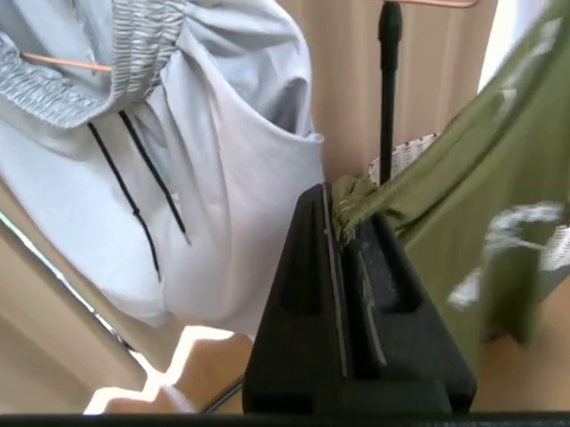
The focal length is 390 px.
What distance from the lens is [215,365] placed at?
1049 mm

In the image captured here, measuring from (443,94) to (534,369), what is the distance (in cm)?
78.1

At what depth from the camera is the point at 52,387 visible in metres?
0.821

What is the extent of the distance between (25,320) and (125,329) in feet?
0.724

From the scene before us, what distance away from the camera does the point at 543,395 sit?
884mm

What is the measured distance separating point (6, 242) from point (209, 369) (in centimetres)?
61.3

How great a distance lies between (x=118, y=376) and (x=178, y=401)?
0.570ft

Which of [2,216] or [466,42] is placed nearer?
[2,216]

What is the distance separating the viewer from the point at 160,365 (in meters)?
1.032

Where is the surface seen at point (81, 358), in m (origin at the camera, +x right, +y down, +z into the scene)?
(-0.419, 0.300, 0.815)

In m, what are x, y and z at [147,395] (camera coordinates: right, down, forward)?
(-0.352, 0.469, 1.008)

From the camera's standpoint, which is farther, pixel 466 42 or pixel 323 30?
pixel 466 42

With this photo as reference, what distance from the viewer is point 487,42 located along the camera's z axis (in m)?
1.116

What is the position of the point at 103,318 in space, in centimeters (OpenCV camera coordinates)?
(-37.8, 22.0, 82.6)

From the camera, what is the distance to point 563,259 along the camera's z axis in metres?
0.713

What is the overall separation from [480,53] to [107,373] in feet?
4.301

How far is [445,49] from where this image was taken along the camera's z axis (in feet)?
3.303

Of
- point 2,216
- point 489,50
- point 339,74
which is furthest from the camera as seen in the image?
point 489,50

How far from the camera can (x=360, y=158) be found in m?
1.019

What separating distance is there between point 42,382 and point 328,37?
904mm

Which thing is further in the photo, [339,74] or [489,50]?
[489,50]

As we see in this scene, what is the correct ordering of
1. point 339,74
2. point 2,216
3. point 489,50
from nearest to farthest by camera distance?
1. point 2,216
2. point 339,74
3. point 489,50

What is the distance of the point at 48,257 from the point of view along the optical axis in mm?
688
